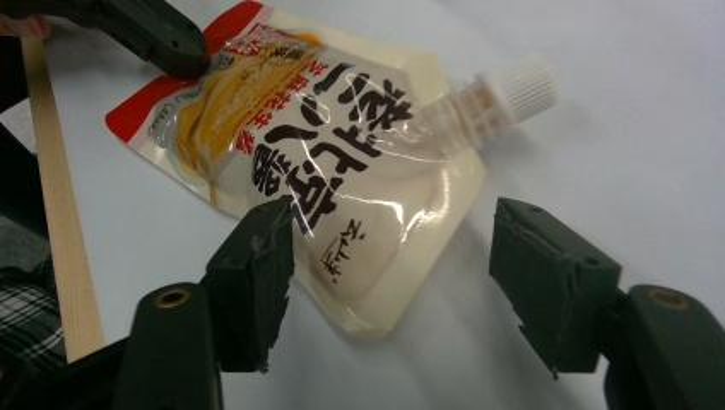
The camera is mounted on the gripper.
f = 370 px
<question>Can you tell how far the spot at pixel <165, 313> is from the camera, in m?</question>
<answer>About 0.062 m</answer>
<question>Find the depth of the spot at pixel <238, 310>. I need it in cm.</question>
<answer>About 6.8 cm</answer>
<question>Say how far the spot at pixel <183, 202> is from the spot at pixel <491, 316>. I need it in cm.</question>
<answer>About 12.2 cm</answer>
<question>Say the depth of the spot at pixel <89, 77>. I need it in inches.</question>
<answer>About 7.6 in</answer>
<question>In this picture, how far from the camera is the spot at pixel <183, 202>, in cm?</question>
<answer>About 15.0 cm</answer>
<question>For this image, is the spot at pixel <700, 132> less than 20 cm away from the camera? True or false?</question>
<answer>True</answer>
